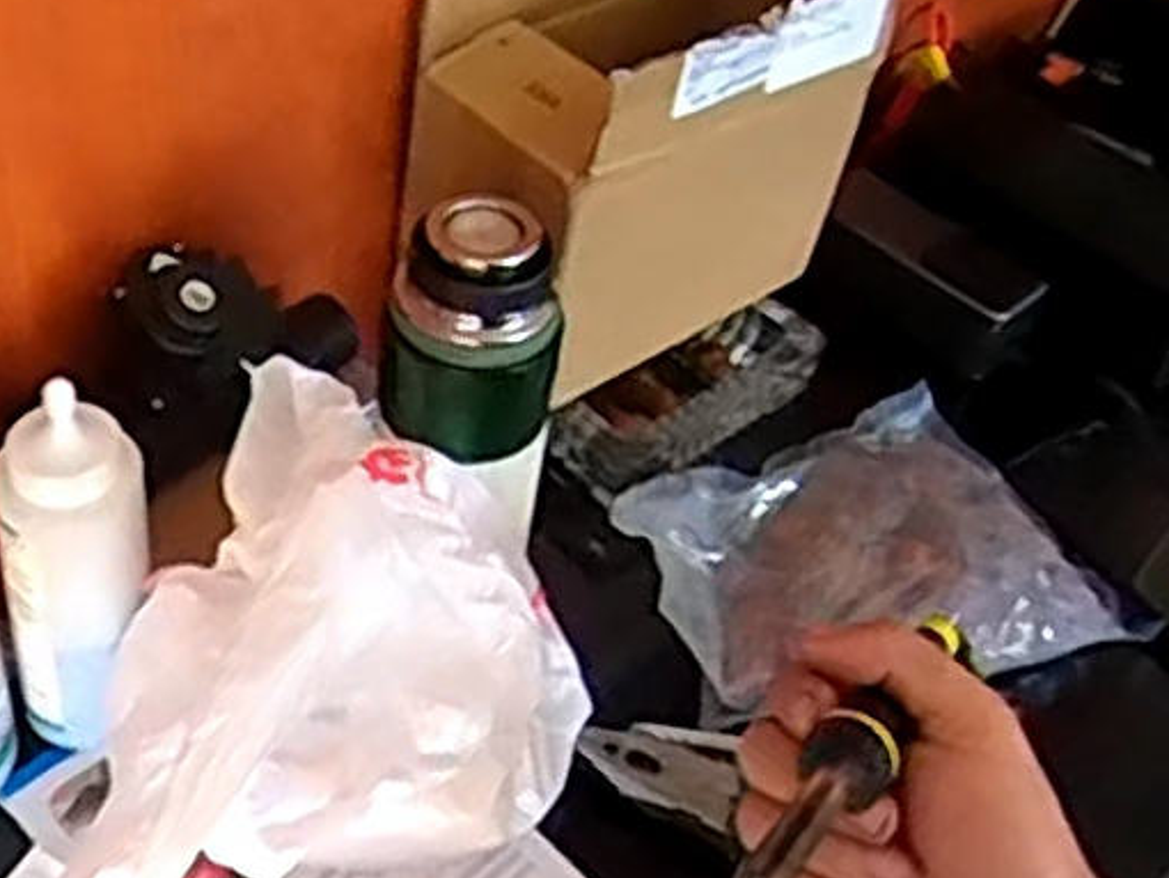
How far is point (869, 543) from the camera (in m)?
0.633
